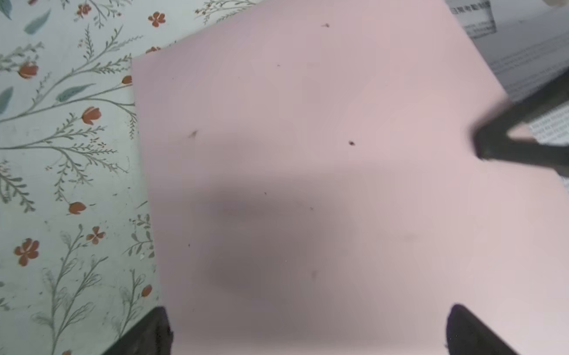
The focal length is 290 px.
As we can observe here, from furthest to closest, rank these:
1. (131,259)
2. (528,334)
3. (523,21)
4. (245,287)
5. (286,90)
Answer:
(523,21)
(131,259)
(286,90)
(245,287)
(528,334)

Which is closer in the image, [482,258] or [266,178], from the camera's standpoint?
[482,258]

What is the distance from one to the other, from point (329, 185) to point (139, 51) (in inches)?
8.82

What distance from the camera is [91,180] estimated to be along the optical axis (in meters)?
0.243

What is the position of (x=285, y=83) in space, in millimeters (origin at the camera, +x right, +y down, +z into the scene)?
(1, -63, 206)

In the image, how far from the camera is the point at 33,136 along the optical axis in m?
0.254

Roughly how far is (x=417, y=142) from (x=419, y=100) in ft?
0.087

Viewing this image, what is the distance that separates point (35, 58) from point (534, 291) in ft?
1.314

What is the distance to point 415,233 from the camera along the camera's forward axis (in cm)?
15.7

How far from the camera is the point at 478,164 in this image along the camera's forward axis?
0.507ft

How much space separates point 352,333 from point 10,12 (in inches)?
15.53

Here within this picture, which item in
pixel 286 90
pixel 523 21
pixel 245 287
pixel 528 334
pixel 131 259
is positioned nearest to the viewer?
pixel 528 334

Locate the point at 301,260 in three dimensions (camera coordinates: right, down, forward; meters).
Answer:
(0.011, 0.044, 0.173)

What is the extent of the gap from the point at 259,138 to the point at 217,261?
79 millimetres

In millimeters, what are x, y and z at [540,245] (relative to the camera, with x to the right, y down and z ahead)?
(128, 32, 138)

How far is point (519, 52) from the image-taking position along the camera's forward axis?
28.2 cm

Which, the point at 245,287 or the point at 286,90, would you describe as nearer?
the point at 245,287

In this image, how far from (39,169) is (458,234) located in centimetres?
30.0

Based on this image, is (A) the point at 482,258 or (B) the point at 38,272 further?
(B) the point at 38,272

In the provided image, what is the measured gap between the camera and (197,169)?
0.702ft

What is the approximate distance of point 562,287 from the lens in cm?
13.2

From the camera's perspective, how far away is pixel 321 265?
0.169 meters

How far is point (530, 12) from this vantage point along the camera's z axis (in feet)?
0.980
